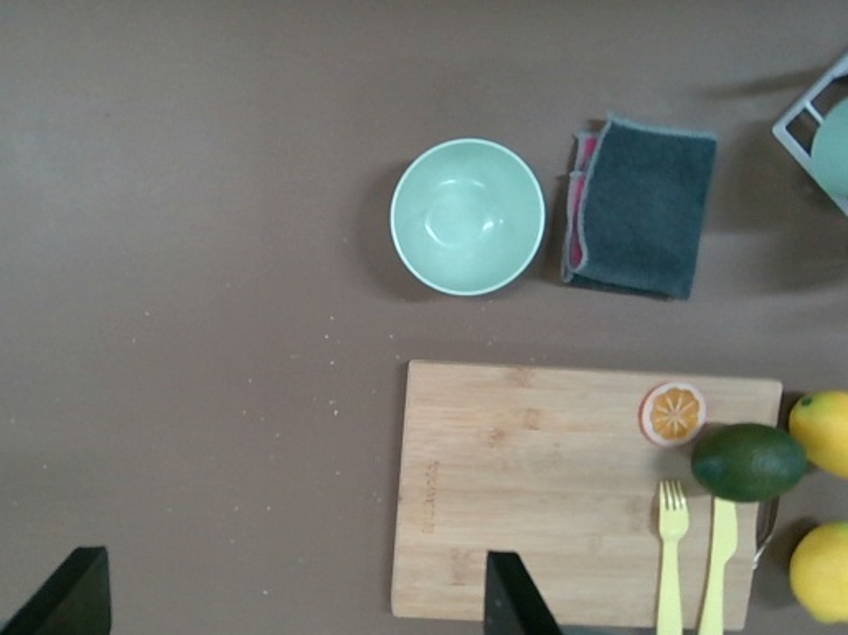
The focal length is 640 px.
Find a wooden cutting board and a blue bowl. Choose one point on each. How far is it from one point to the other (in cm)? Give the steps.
Wooden cutting board: pixel (530, 462), depth ≈ 56.1 cm
Blue bowl: pixel (467, 215), depth ≈ 53.2 cm
Gap across the image ≈ 22.1 cm
Depth gap = 56.1 − 53.2 = 2.9 cm
Total distance = √(gap across the image² + depth gap²) = √(22.1² + 2.9²) = 22.3 cm
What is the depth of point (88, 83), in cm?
52.8
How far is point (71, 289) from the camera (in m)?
0.553
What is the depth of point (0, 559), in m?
0.588
